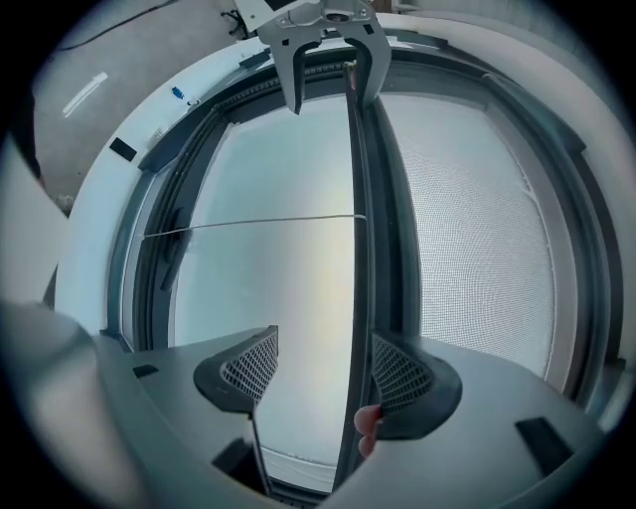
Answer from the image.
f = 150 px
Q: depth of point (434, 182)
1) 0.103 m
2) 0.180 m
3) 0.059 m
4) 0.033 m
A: 2)
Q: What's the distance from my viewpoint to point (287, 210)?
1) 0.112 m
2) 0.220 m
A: 2)
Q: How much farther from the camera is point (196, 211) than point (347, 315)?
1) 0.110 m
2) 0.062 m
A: 1)
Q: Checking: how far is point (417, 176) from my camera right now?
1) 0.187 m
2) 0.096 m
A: 1)
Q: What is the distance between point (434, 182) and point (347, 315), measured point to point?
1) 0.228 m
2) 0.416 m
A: 1)
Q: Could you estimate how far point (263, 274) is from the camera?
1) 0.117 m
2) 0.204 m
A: 2)
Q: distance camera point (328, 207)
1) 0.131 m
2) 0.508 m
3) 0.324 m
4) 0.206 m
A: 4)
